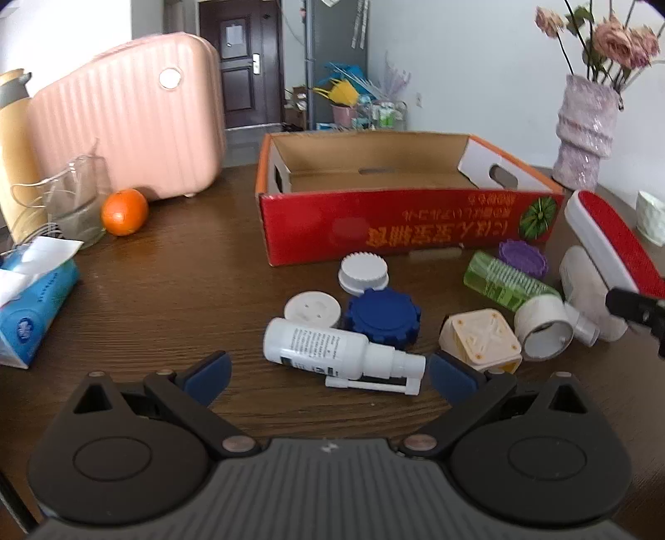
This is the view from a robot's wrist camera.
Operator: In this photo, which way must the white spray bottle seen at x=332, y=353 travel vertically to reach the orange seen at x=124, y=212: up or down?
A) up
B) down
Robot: A
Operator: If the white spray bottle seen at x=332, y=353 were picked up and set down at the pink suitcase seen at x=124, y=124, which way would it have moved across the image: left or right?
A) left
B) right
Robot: A
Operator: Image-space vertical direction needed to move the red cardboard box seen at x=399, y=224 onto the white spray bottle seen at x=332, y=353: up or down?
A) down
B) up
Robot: A
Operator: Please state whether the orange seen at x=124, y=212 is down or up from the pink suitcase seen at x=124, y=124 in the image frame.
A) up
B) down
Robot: B
